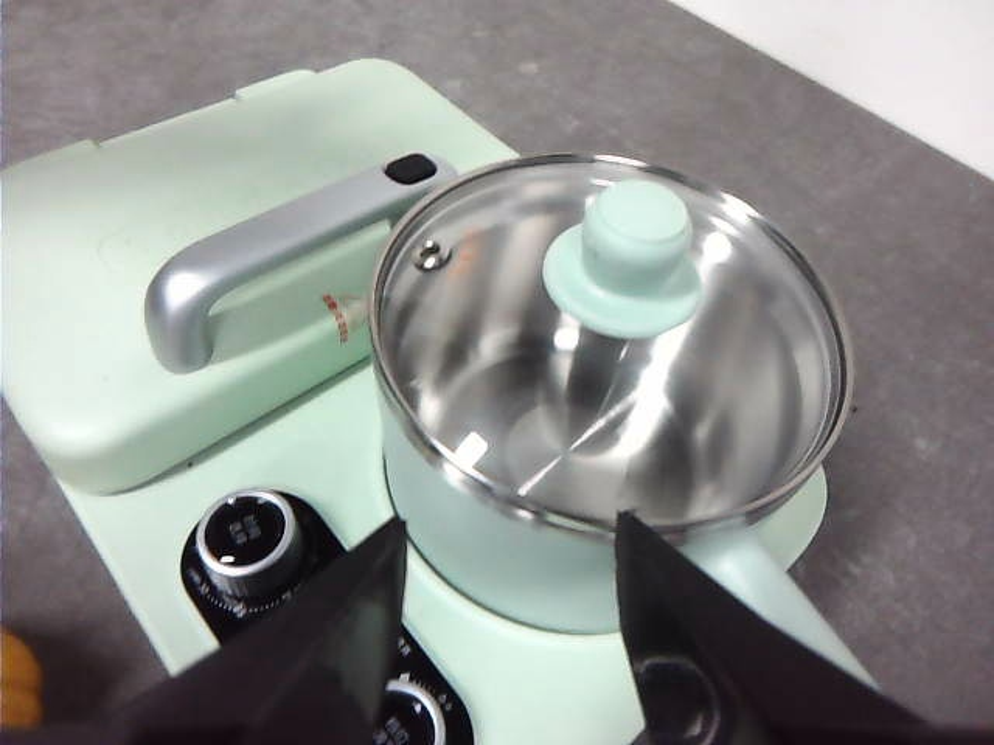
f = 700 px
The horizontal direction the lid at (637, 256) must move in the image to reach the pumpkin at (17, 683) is left.
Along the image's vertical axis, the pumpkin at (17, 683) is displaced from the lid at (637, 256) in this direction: down.
